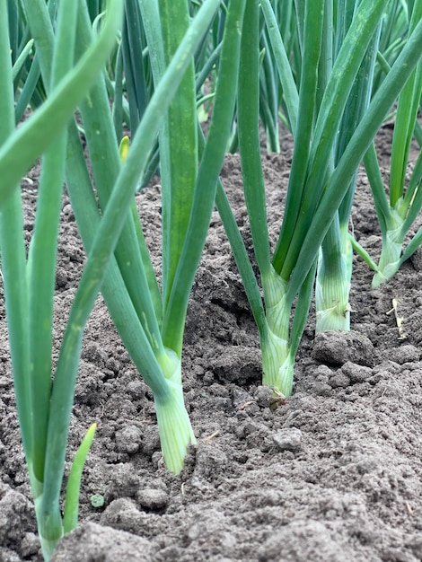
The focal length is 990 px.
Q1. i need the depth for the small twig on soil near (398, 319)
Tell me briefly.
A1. Maybe 55.5 cm.

